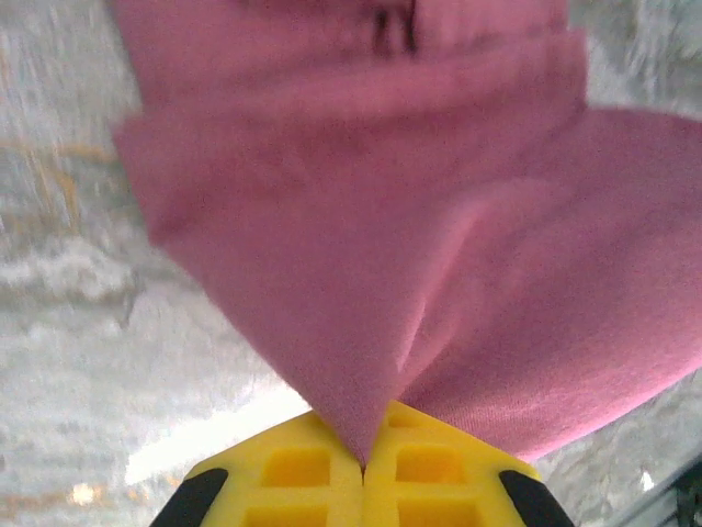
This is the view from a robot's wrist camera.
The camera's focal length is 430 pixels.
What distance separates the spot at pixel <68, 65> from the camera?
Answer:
149 mm
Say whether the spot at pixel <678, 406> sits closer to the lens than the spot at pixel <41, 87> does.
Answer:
no
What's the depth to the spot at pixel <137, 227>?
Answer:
164 mm
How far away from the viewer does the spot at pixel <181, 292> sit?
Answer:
174 mm
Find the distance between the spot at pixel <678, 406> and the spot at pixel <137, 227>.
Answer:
410 mm
